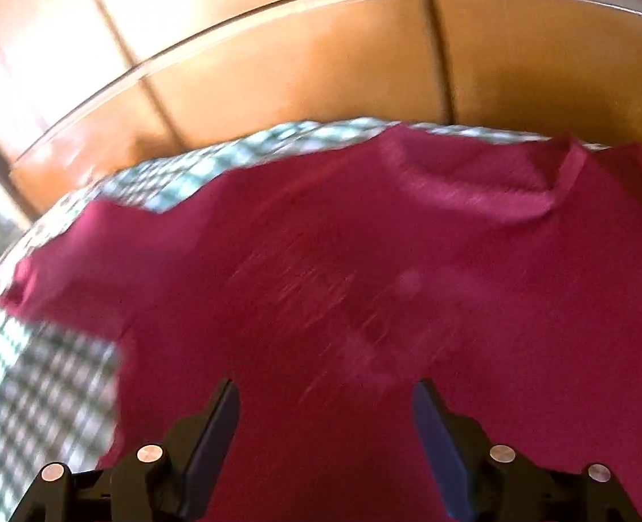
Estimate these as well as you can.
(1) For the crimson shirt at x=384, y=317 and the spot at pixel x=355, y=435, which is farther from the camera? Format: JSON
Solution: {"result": "crimson shirt at x=384, y=317"}
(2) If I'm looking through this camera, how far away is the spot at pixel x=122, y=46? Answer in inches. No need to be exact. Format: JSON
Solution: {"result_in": 14}
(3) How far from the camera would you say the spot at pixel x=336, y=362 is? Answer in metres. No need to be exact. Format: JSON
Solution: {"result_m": 0.17}
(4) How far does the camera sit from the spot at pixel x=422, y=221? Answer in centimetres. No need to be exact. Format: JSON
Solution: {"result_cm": 21}
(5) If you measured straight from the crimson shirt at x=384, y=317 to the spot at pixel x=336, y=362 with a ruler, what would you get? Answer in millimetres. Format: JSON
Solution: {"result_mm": 34}
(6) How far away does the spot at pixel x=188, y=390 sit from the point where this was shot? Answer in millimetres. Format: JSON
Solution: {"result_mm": 178}
